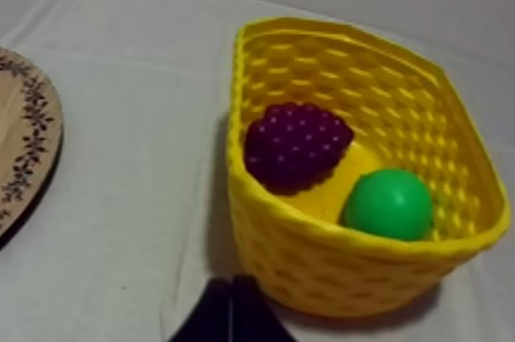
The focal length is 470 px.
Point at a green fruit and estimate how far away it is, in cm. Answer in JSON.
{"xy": [390, 206], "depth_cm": 30.5}
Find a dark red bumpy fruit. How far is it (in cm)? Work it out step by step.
Pixel: (299, 137)
Endpoints: (264, 114), (326, 176)
Size in the image = √((326 − 264)² + (176 − 114)²) = 88 px
Real size ≈ 6.7 cm
Distance = focal length × real size ÷ size in the image = 470 × 6.7 ÷ 88 = 35.8 cm
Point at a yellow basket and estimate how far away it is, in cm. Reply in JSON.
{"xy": [335, 271], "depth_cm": 24.0}
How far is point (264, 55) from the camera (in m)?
0.367
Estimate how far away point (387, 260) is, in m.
0.226
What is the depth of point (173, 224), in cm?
32.9
